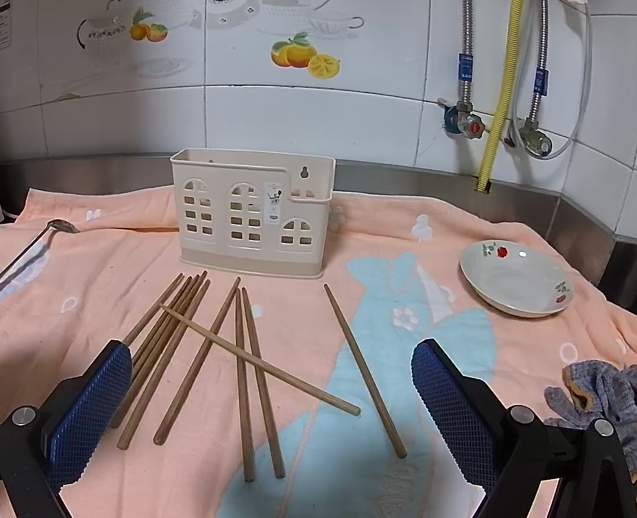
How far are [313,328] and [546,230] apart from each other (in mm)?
494

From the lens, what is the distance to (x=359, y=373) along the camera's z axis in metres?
0.31

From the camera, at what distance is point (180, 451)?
219mm

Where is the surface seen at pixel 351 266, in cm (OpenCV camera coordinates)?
(4.6, 1.1, 47.5)

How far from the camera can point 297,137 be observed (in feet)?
1.63

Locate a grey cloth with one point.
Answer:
(612, 395)

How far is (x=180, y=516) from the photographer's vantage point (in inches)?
6.85

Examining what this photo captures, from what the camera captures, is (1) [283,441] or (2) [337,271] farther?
(2) [337,271]

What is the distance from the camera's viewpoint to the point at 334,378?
305 mm

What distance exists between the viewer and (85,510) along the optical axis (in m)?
0.15

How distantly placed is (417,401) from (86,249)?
1.563 feet

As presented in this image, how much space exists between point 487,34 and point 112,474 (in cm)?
68.7

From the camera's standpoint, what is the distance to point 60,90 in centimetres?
42.0

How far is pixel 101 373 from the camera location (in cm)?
7.7

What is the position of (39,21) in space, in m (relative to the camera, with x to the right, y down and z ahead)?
(-0.468, -0.417, 0.342)

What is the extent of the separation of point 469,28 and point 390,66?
0.14 meters

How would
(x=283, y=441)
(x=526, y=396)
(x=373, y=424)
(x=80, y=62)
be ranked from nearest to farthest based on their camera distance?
(x=283, y=441) → (x=373, y=424) → (x=526, y=396) → (x=80, y=62)

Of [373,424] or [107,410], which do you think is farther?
[373,424]

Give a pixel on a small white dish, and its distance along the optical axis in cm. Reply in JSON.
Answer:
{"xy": [514, 283], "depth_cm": 45.2}
